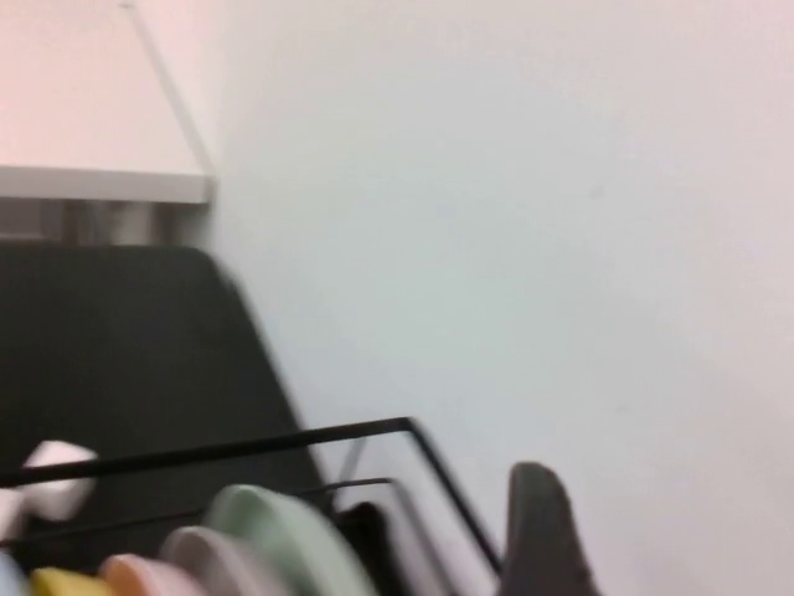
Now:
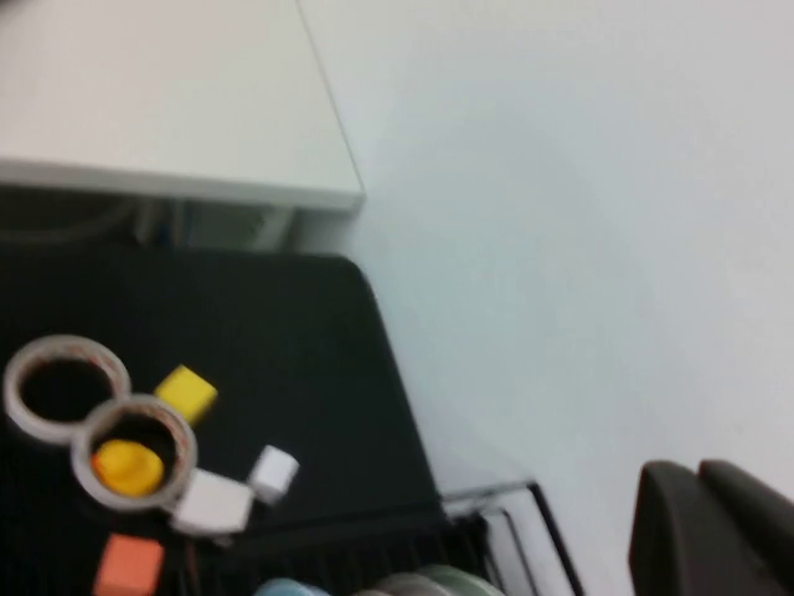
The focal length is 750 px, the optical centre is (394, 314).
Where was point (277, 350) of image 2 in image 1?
[81, 332]
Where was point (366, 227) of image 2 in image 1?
[222, 211]
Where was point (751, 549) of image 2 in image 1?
on the gripper
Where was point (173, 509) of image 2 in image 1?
out of view
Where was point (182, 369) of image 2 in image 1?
out of view
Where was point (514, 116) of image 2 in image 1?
out of view
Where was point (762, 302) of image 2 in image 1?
[584, 0]
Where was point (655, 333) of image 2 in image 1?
[484, 133]
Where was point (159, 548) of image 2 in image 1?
out of view
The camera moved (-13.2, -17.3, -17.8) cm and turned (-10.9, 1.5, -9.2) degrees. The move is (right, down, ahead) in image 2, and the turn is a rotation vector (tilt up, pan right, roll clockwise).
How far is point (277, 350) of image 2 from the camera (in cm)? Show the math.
Match in image 1: (81, 332)
Lens distortion: small
With the camera's turn undone = (81, 332) rotated by (10.9, -1.5, 9.2) degrees = (64, 134)
Parallax in y = 134 - 350 = -216 px
Pixels from centre = 134 - 314 = -180 px
Depth = (focal length × move down - pixels from centre × move ahead) / parallax = (750 × (-17.3) - (-180) × (-17.8)) / (-216) = (-12975 - 3204) / (-216) = -16179 / (-216) = 74.9 cm
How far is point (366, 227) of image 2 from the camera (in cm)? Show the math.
Match in image 1: (222, 211)
Lens distortion: small
With the camera's turn undone = (222, 211) rotated by (10.9, -1.5, 9.2) degrees = (224, 29)
Parallax in y = 29 - 227 = -198 px
Pixels from centre = 29 - 314 = -285 px
Depth = (focal length × move down - pixels from centre × move ahead) / parallax = (750 × (-17.3) - (-285) × (-17.8)) / (-198) = (-12975 - 5073) / (-198) = -18048 / (-198) = 91.2 cm
